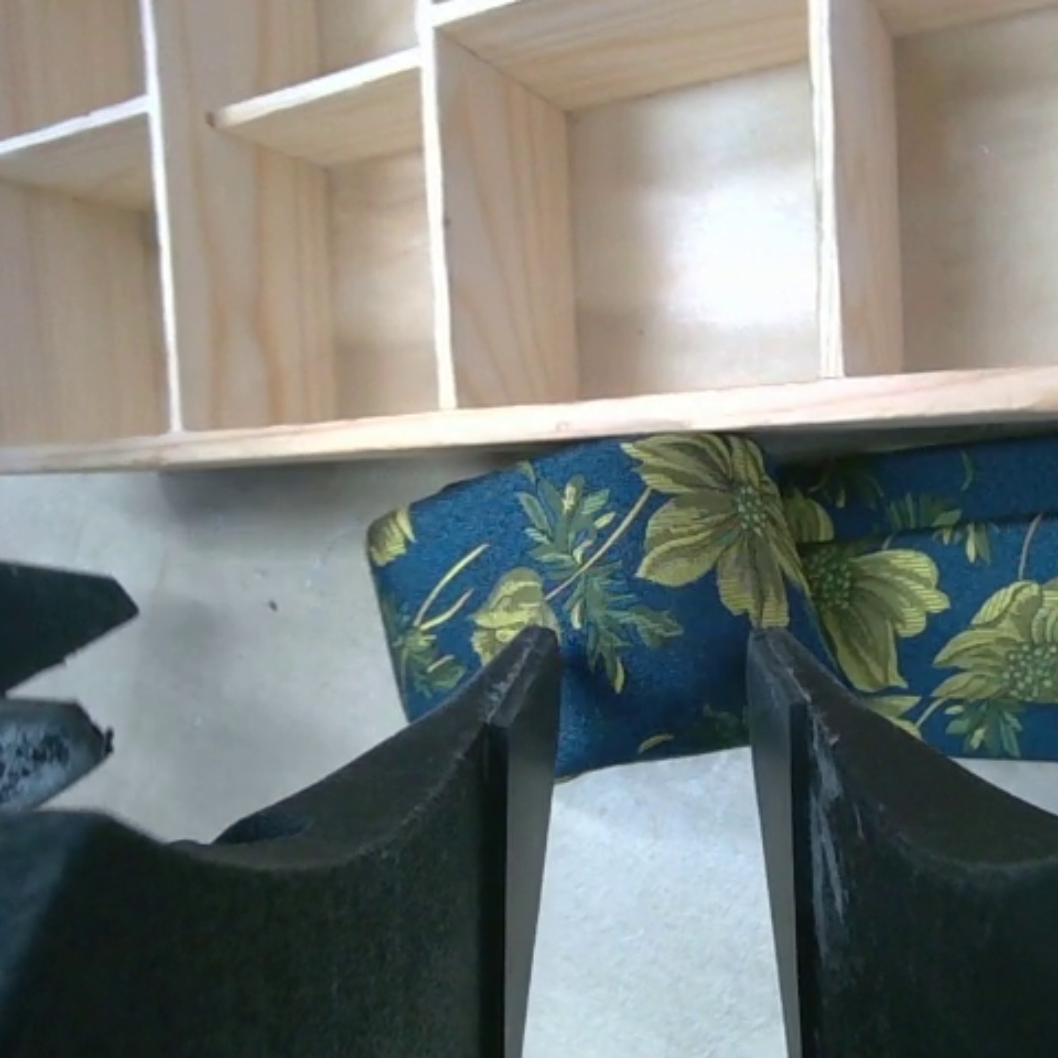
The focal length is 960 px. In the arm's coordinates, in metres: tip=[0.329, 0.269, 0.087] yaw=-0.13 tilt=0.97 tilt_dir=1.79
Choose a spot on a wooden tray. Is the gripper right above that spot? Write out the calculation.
Wooden tray: at (360, 225)
Spot straight below the gripper: (651, 642)
Offset right in the picture ≈ -0.118 m
Offset up in the picture ≈ 0.101 m
Picture right, in the arm's axes = (cos(yaw), sin(yaw)) = (cos(-0.13), sin(-0.13)) = (0.992, -0.130)
Picture up, in the arm's axes = (-sin(yaw), cos(yaw)) = (0.130, 0.992)
Move = offset right × picture right + offset up × picture up = -0.118 × (0.992, -0.130) + 0.101 × (0.130, 0.992) = (-0.104, 0.116) m
New position = tip + move = (0.329, 0.269) + (-0.104, 0.116) = (0.225, 0.385) m
Length of the move = √((-0.104)² + 0.116²) = 0.156 m
Lined up (within 0.02 m)? 0.156 ≥ 0.02, so no
